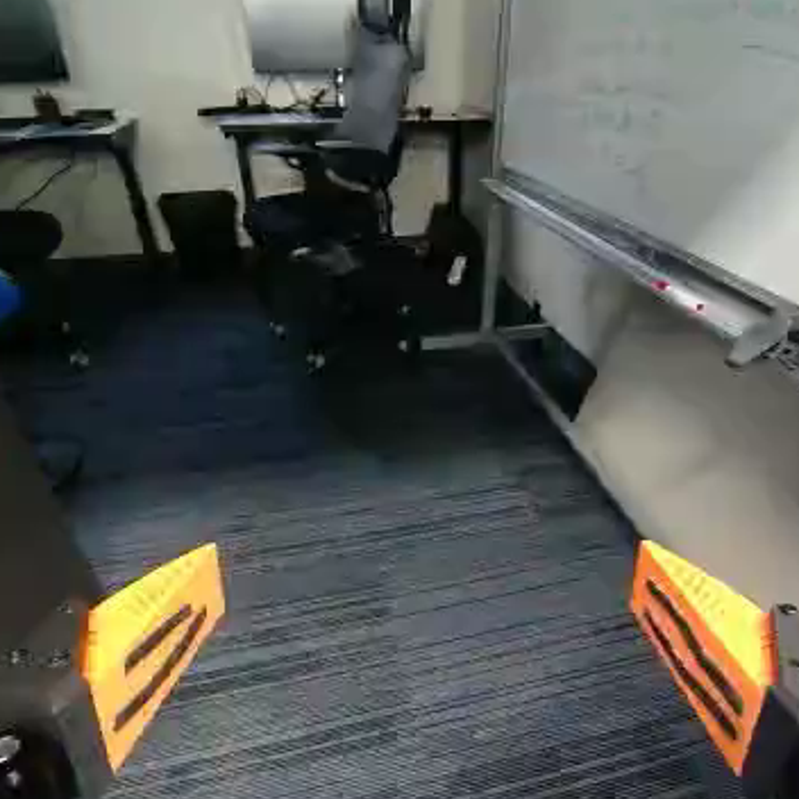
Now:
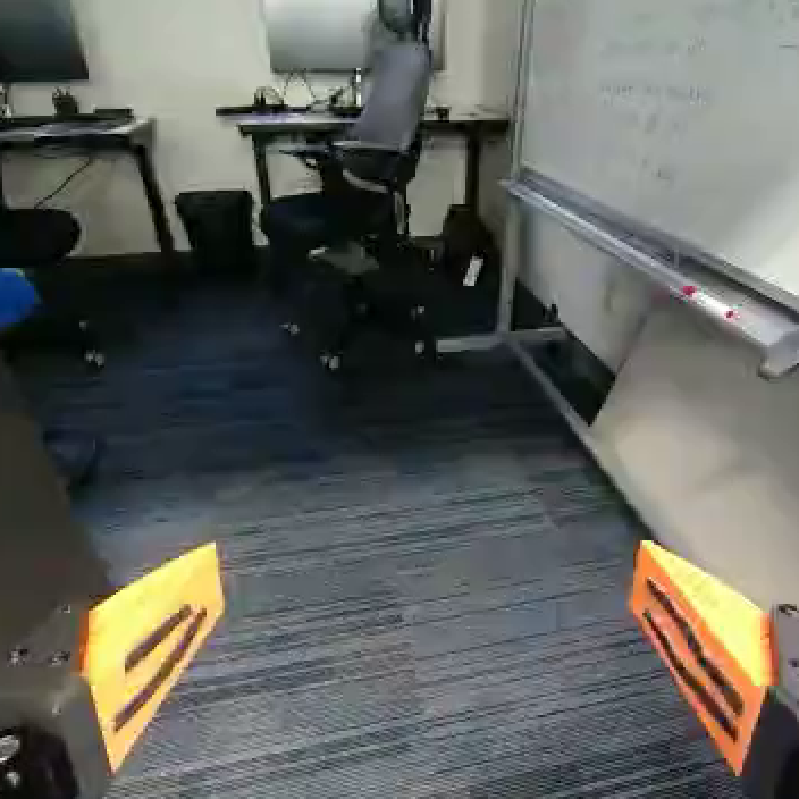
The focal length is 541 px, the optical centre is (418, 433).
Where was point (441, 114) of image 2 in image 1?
[423, 114]
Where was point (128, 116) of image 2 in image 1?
[109, 118]
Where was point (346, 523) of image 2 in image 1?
[332, 519]
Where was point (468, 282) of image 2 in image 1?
[453, 280]
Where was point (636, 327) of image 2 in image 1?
[615, 323]
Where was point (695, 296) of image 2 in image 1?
[668, 290]
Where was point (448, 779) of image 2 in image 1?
[433, 766]
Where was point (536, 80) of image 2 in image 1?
[515, 80]
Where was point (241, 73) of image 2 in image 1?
[223, 74]
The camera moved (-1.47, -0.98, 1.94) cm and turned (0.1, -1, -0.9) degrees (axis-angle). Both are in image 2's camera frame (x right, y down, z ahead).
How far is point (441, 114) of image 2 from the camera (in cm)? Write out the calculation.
In image 1: (423, 114)
Lens distortion: small
Without the rotation = (423, 114) rotated by (-0.1, 1, 0.9) degrees = (437, 115)
Disparity in x = 437 - 441 = -4 px, too small to triangulate
Depth: about 267.1 cm
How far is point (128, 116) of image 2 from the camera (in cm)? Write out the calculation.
In image 1: (109, 118)
Lens distortion: small
Without the rotation = (109, 118) rotated by (-0.1, 1, 0.9) degrees = (127, 118)
Disparity in y = 118 - 116 = 2 px, too small to triangulate
Depth: about 257.3 cm
